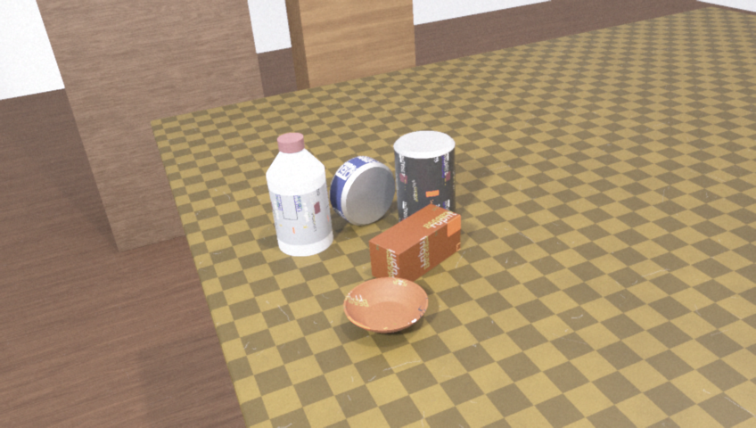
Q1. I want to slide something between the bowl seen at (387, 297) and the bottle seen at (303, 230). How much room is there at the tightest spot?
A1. 11 cm

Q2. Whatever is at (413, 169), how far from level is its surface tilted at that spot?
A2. 90°

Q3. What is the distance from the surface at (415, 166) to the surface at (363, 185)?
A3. 8 cm

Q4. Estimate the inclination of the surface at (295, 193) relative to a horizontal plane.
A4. 89°

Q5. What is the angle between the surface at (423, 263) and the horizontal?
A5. 90°

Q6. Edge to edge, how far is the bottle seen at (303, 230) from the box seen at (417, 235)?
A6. 8 cm

